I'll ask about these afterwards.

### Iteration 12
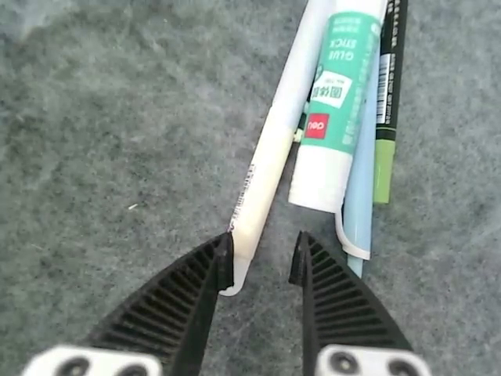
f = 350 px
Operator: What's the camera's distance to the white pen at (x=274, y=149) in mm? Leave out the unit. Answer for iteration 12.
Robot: 131

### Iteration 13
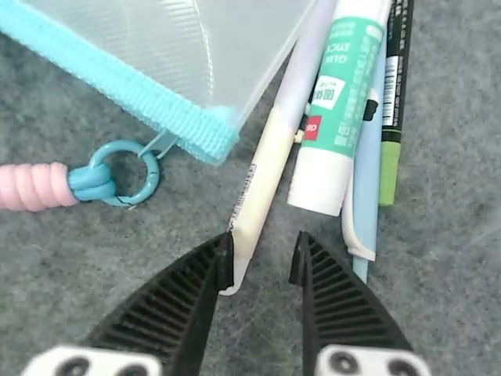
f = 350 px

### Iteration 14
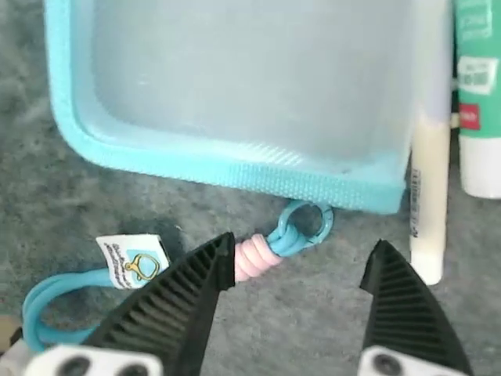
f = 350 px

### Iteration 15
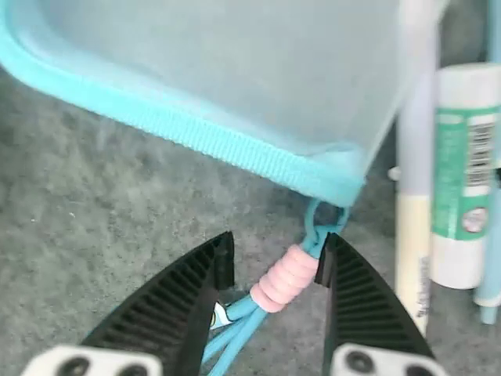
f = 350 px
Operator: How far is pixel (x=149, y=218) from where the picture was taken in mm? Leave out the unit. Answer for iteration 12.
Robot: 130

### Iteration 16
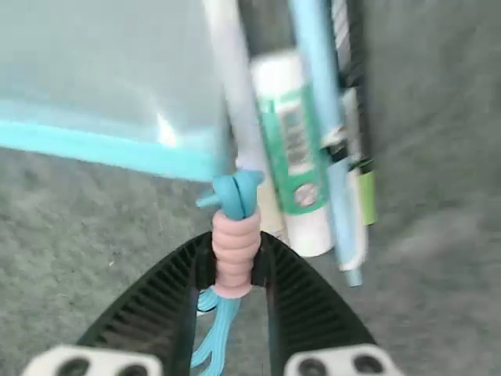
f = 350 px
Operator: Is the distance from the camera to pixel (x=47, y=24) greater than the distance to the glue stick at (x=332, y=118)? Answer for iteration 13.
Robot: Nope
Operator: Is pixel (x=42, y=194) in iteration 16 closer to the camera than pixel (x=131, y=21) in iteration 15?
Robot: Nope
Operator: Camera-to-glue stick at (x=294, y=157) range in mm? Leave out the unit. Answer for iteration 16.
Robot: 136
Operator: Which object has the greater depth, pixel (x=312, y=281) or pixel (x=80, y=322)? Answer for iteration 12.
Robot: pixel (x=80, y=322)
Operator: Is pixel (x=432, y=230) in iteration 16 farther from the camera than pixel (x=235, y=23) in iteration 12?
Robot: Yep
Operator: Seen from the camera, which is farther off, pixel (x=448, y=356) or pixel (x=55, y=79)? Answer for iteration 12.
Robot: pixel (x=448, y=356)
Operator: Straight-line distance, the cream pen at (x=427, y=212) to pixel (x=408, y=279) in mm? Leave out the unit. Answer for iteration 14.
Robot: 42
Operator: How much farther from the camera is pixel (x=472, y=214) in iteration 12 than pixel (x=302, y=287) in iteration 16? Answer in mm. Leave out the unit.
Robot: 54
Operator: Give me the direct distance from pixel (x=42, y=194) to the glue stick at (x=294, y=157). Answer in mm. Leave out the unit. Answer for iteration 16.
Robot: 115
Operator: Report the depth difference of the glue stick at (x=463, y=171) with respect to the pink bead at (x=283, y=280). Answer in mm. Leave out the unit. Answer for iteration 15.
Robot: -25
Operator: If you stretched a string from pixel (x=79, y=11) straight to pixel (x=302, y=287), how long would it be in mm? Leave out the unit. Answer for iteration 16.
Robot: 125
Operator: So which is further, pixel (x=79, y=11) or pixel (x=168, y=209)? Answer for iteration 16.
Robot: pixel (x=168, y=209)
